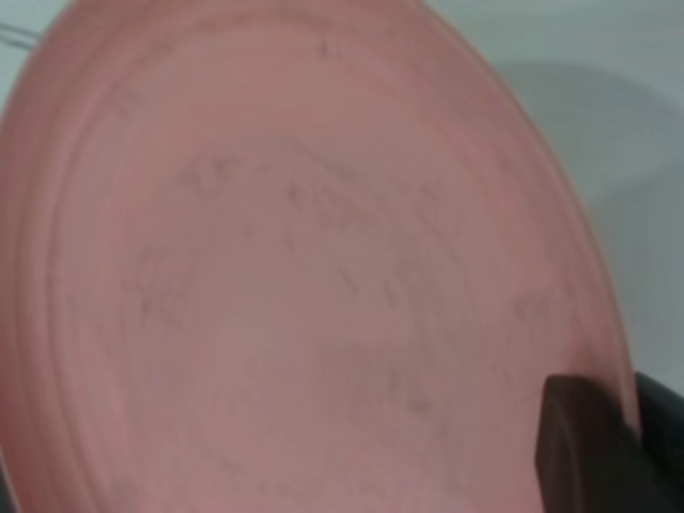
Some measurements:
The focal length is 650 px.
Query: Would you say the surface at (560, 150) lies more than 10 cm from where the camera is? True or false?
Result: True
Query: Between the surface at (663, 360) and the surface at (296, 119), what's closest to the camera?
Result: The surface at (296, 119)
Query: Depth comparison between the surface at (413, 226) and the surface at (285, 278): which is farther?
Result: The surface at (285, 278)
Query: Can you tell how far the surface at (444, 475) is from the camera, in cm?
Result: 15.7 cm
